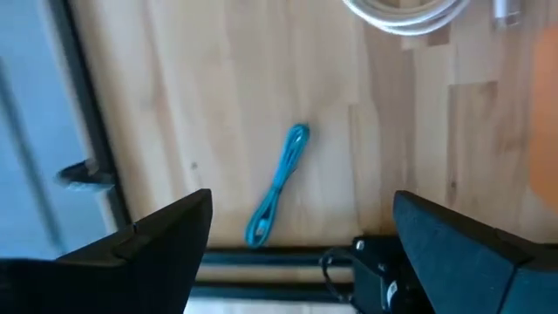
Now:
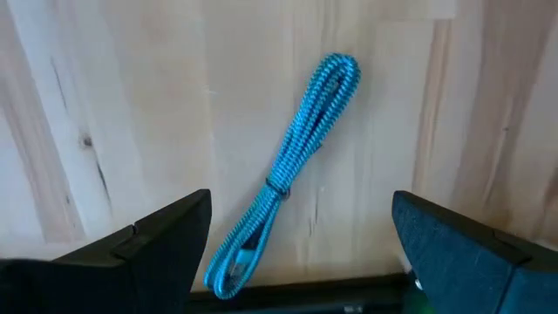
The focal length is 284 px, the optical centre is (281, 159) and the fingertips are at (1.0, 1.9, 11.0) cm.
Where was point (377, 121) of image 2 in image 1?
[326, 153]
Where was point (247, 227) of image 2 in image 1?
[263, 207]
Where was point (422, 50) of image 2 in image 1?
[344, 118]
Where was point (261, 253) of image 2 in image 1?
[272, 221]
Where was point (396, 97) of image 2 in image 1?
[334, 141]
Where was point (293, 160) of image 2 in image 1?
[281, 173]
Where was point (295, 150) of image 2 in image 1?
[282, 168]
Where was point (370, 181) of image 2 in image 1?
[328, 185]
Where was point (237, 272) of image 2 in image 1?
[261, 232]
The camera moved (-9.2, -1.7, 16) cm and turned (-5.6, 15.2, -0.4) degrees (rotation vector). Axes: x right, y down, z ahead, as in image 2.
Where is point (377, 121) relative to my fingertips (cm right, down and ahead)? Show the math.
Same point in image 1: (326, 153)
Lens distortion: small
Without the rotation = (326, 153) rotated by (5.6, -15.2, 0.4) degrees = (250, 125)
Parallax in x = 250 - 377 = -127 px
Pixels from centre = 250 - 281 = -31 px
Depth = (focal length * move right - pixels from centre * move ahead) / parallax = (284 * (-9.2) - (-31) * 16) / (-127) = (-2612.8 - (-496)) / (-127) = -2116.8 / (-127) = 16.7 cm
Right of the camera = (x - centre x) * depth / focal length = (377 - 281) * 16.7 / 284 = 5.6 cm
Down from the camera = (y - centre y) * depth / focal length = (121 - 159) * 16.7 / 284 = -2.2 cm
Offset = (right, down, depth) - fingertips = (5.6, -2.2, 16.7) - (1.0, 1.9, 11.0) = (4.6, -4.1, 5.7) cm
Between the fingers? no
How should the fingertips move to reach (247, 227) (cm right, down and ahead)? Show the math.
Same point in image 1: (263, 207)
Lens distortion: small
Without the rotation = (263, 207) rotated by (5.6, -15.2, 0.4) degrees = (185, 180)
Parallax in x = 185 - 247 = -62 px
Pixels from centre = 185 - 281 = -96 px
Depth = (focal length * move right - pixels from centre * move ahead) / parallax = (284 * (-9.2) - (-96) * 16) / (-62) = (-2612.8 - (-1536)) / (-62) = -1076.8 / (-62) = 17.4 cm
Right of the camera = (x - centre x) * depth / focal length = (247 - 281) * 17.4 / 284 = -2.1 cm
Down from the camera = (y - centre y) * depth / focal length = (227 - 159) * 17.4 / 284 = 4.2 cm
Offset = (right, down, depth) - fingertips = (-2.1, 4.2, 17.4) - (1.0, 1.9, 11.0) = (-3.1, 2.3, 6.4) cm
Between the fingers? no
